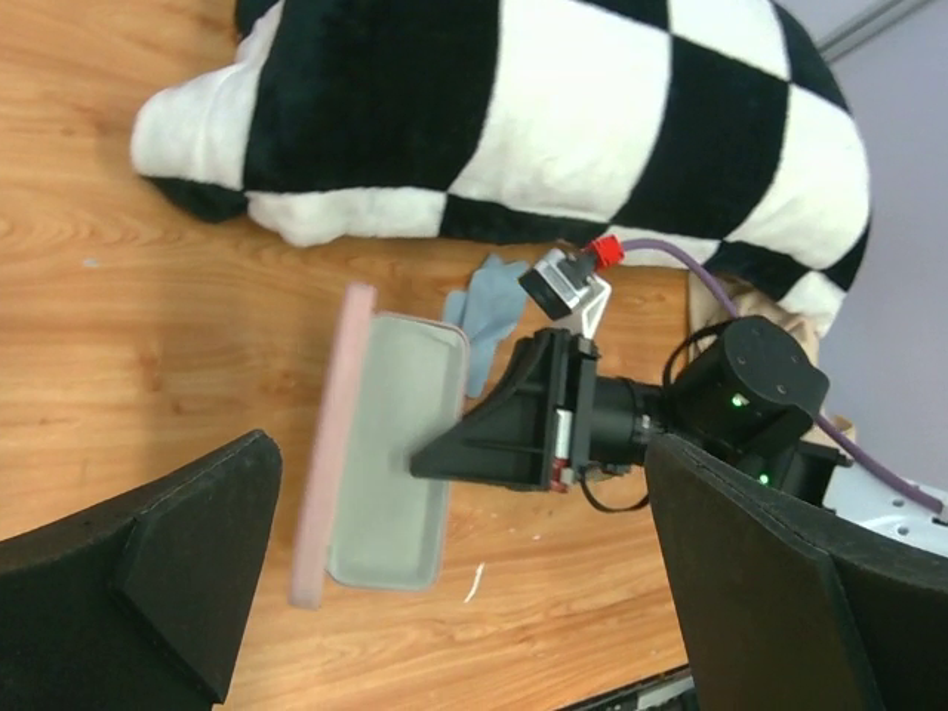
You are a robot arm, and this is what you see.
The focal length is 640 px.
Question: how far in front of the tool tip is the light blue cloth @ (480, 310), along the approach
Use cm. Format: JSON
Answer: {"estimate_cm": 31.9}

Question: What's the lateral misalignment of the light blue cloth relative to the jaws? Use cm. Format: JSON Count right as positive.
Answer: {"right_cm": 1.0}

